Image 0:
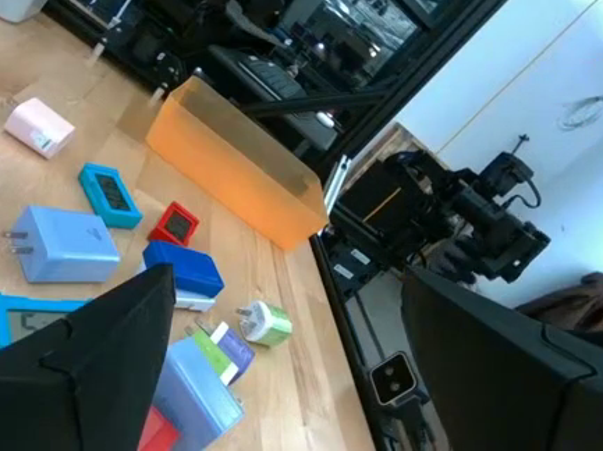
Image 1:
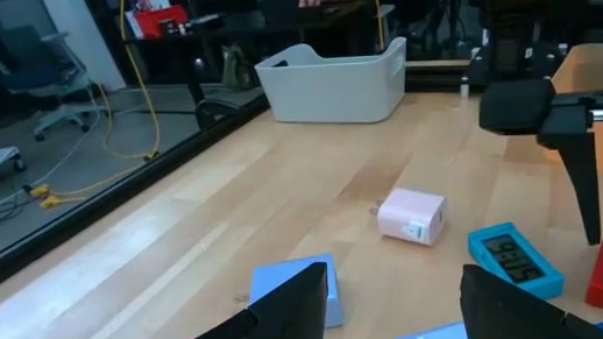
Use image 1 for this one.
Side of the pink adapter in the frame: right.
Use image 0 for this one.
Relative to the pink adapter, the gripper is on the right.
